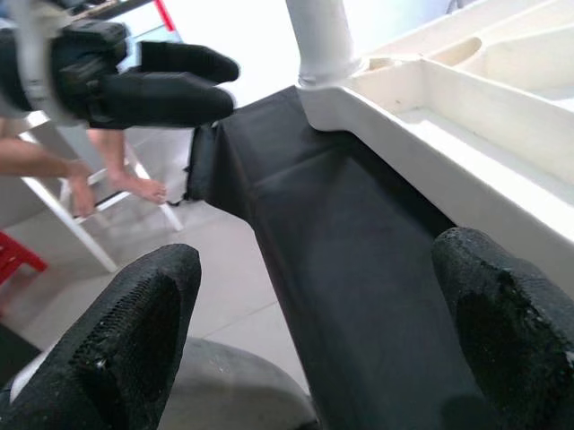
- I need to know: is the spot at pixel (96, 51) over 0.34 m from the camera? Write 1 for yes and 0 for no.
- 0
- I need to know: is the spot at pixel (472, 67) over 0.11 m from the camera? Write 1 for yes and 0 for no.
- 1
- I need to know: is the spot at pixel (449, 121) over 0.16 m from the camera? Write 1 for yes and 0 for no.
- 1
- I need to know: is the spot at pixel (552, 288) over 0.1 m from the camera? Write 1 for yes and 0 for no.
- 0
